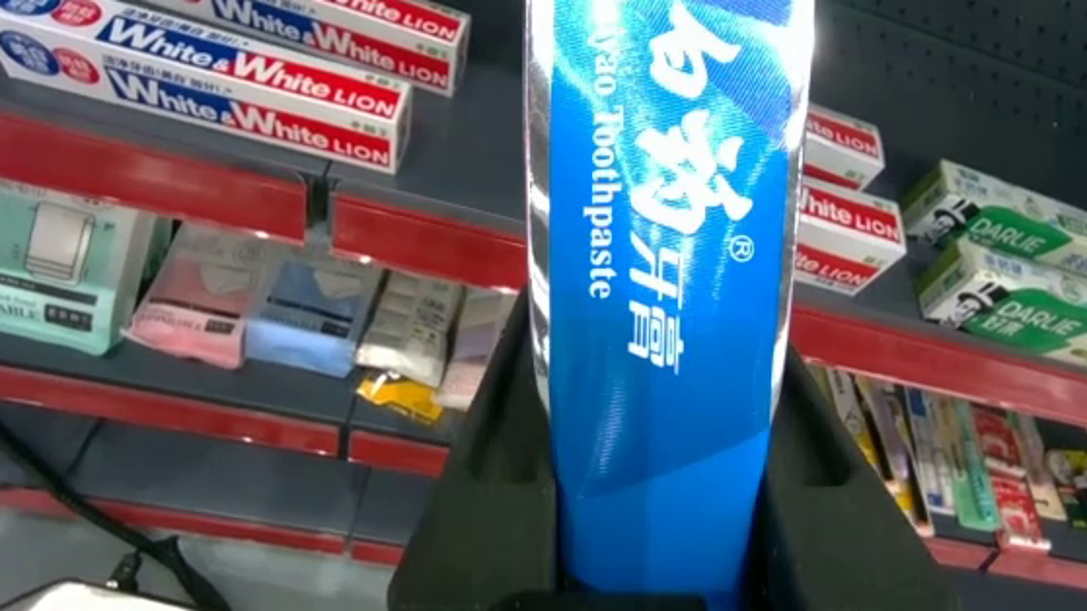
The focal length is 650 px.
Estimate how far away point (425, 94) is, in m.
0.44
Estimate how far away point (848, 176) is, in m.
0.45
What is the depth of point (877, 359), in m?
0.46
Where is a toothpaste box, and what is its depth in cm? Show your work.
Location: (80, 43)
Edge pixels: (176, 117), (202, 25)
Apparent size = √((202 - 176)² + (117 - 25)²) = 96 px
Physical size ≈ 5.4 cm
Distance from the camera = focal length × physical size / apparent size = 650 × 5.4 / 96 = 36.6 cm
